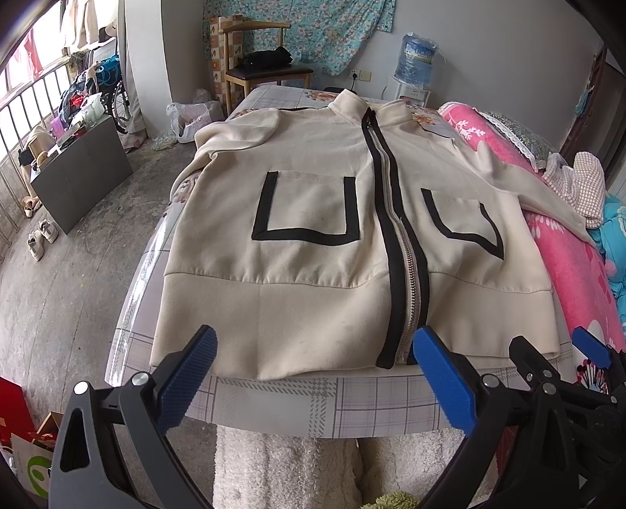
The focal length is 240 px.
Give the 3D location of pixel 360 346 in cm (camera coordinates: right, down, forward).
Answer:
(3.4, 6.7, 16.6)

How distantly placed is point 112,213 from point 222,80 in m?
1.16

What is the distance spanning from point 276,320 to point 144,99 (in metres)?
1.74

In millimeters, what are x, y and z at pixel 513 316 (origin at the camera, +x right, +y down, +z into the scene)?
(243, 73, 214)

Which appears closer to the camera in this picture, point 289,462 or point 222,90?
point 289,462

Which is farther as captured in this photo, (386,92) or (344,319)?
(386,92)

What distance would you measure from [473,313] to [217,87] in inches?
75.30

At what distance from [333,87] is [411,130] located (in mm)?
1487

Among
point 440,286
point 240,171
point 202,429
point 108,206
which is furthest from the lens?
point 108,206

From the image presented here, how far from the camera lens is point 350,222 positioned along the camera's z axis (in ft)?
0.85

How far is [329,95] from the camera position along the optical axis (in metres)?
0.58

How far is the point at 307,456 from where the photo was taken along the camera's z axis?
15.2cm

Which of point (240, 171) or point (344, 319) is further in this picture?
point (240, 171)

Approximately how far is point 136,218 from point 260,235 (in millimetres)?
979

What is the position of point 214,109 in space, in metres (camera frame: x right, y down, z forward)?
(-0.641, -0.947, 1.292)

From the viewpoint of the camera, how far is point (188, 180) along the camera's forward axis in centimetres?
30.9

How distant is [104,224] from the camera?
0.85m

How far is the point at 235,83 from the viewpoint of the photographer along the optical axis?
1.23 meters

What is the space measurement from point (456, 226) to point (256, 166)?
27.2cm

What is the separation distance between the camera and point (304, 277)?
229mm

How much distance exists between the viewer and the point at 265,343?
0.619ft

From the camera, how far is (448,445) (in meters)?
0.15

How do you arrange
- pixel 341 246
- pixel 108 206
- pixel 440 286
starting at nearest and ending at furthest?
pixel 440 286, pixel 341 246, pixel 108 206
